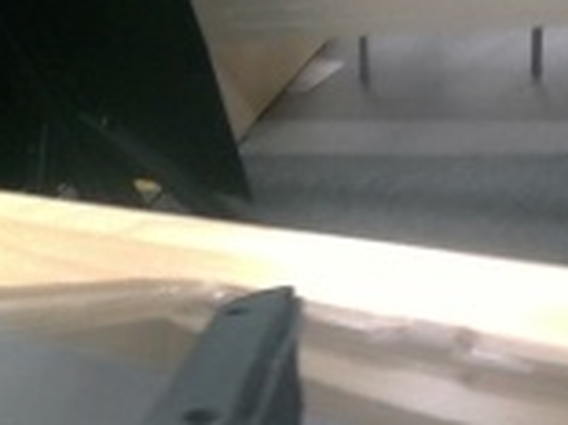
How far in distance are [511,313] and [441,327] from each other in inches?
1.02

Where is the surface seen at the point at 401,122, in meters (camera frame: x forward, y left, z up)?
(1.724, -0.257, 0.191)

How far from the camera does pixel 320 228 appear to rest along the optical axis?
1527 millimetres

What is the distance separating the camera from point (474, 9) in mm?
1356

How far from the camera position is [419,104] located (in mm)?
1750

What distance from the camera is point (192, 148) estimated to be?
1446 mm

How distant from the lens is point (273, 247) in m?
0.359

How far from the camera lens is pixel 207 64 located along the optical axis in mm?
1298

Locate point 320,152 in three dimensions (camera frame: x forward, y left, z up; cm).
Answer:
(174.3, -8.6, 12.7)

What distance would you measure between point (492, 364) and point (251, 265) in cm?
12.7

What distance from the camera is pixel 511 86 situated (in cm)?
167.7

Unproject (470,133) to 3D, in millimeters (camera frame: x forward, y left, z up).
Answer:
(1597, -380, 159)

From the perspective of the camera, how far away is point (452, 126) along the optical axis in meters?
1.635

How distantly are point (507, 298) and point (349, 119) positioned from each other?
1.542 m

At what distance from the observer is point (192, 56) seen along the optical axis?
4.260 feet

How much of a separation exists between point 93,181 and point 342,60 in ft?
2.519
